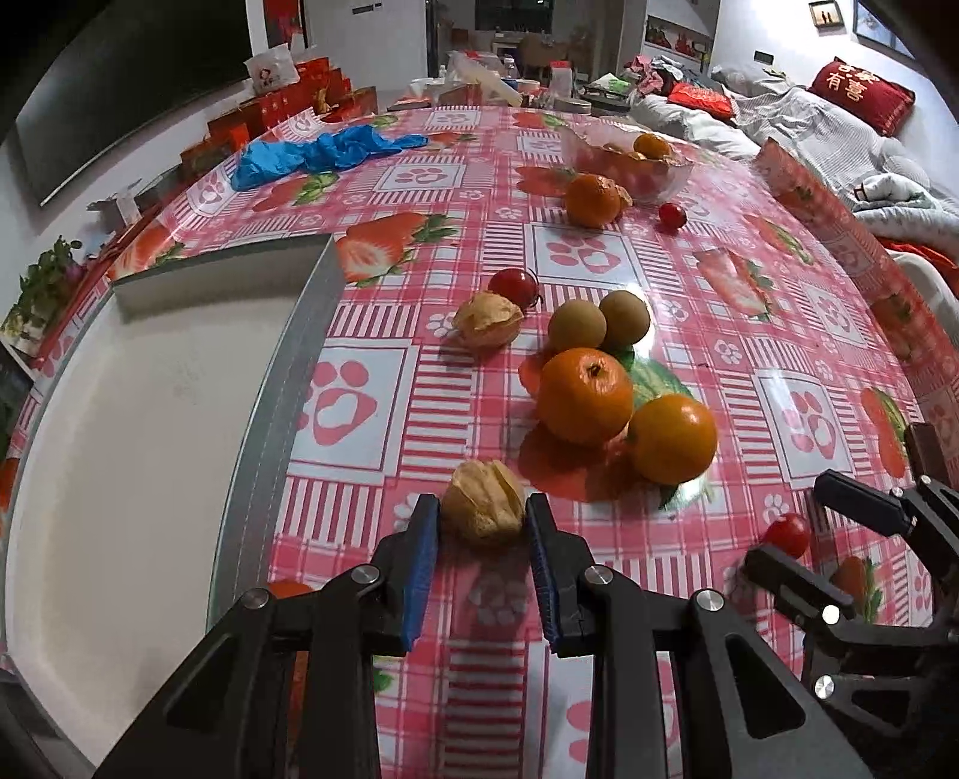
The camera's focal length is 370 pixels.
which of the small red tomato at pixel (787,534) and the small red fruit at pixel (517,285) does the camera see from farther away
The small red fruit.
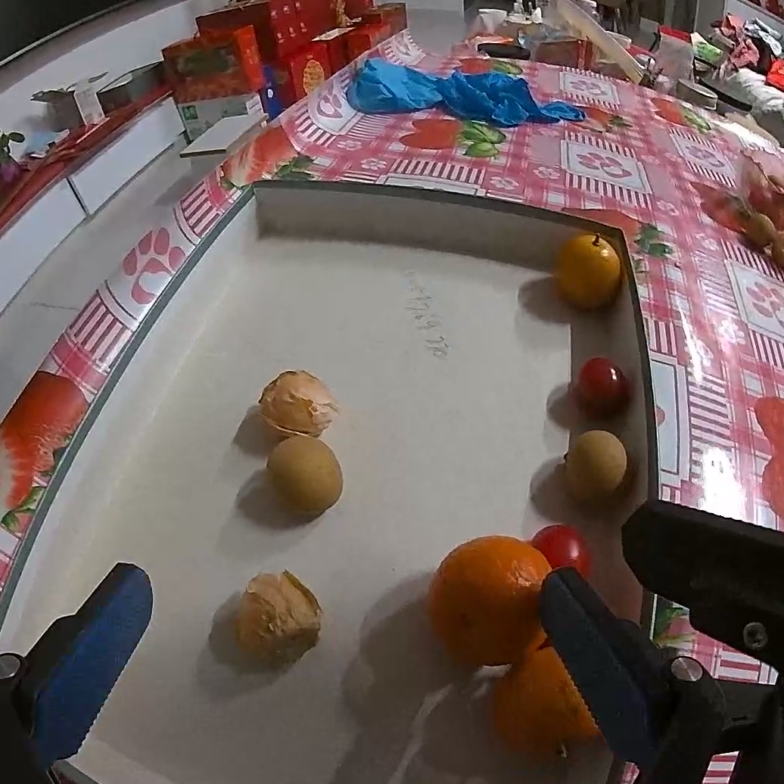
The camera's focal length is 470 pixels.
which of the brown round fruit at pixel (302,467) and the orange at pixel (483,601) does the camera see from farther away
The brown round fruit.
